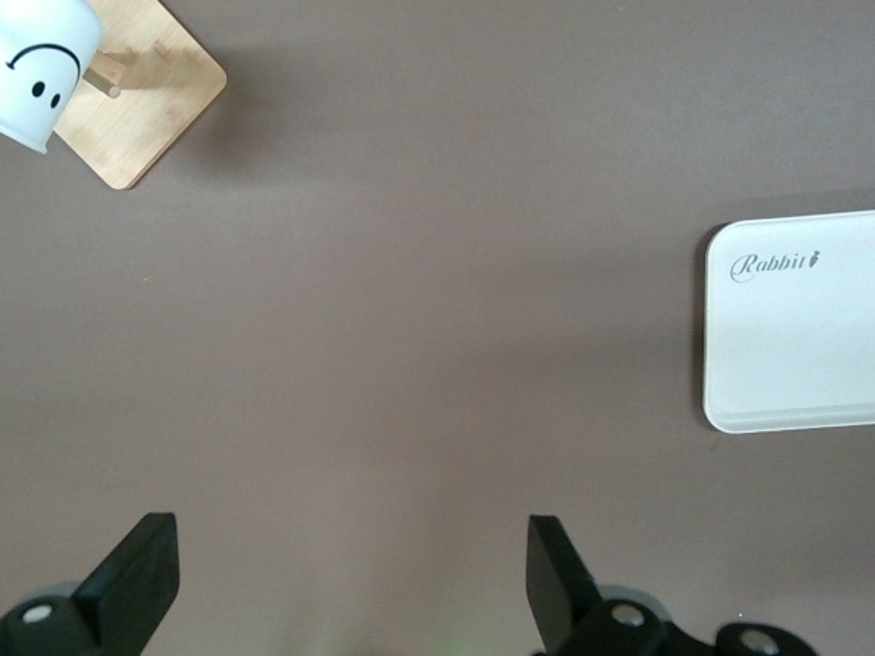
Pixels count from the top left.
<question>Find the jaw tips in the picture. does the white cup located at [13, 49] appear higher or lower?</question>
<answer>higher</answer>
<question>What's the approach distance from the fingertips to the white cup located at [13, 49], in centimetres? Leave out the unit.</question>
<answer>15.9</answer>
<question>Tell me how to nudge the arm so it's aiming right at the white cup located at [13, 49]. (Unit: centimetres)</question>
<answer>left 18.7 and up 19.2</answer>
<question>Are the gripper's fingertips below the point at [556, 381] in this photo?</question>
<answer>yes</answer>
